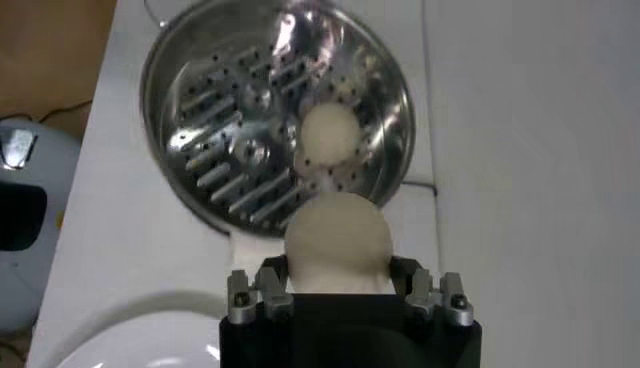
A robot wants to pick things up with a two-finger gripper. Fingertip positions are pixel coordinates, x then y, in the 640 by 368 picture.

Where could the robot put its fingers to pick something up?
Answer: [[299, 114], [358, 156]]

